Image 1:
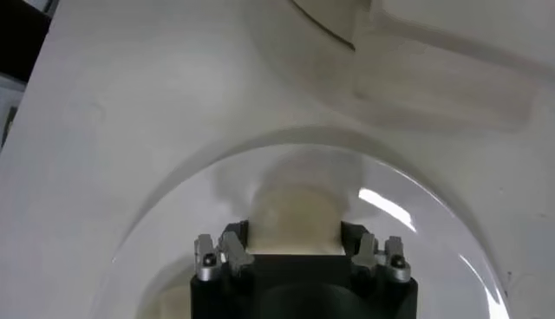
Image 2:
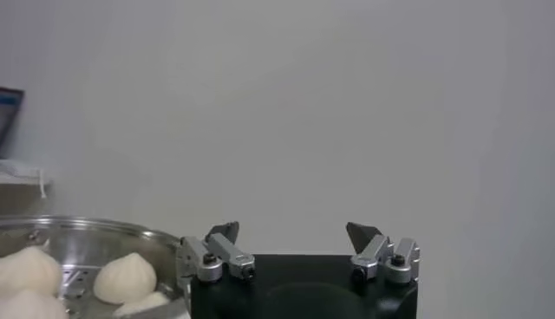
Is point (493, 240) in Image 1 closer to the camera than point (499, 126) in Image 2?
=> Yes
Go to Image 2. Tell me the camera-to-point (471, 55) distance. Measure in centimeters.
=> 51.4
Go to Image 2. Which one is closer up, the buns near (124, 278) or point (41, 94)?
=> buns near (124, 278)
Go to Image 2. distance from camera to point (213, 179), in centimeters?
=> 63.5
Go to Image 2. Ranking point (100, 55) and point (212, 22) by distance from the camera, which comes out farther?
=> point (100, 55)
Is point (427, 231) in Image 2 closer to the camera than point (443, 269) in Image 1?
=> No
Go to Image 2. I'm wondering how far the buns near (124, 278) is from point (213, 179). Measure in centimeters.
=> 29.5
